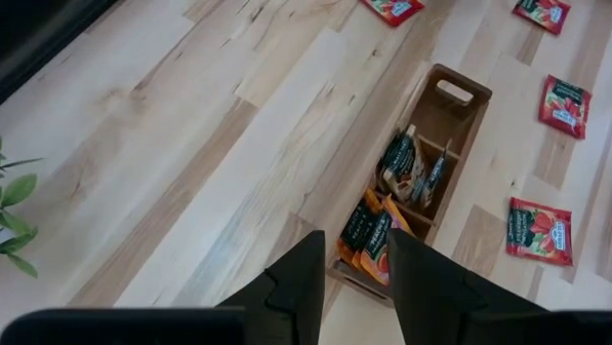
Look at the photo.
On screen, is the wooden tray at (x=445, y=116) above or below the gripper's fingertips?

above

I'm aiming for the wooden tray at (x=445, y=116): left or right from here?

right

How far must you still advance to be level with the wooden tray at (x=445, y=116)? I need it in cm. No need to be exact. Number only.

30

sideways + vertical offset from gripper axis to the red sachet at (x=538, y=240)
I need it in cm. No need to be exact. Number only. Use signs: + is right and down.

(22, 12)

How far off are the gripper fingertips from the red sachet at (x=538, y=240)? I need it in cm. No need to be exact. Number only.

34

